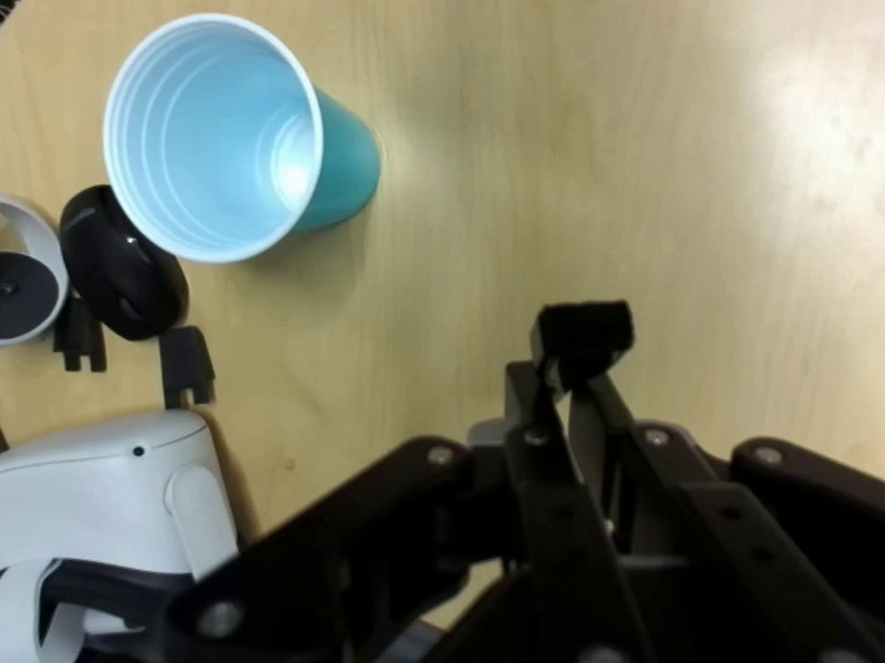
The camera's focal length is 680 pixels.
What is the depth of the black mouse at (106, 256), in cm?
37.8
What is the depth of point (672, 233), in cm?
34.6
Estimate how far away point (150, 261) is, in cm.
39.0
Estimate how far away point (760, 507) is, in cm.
9.9
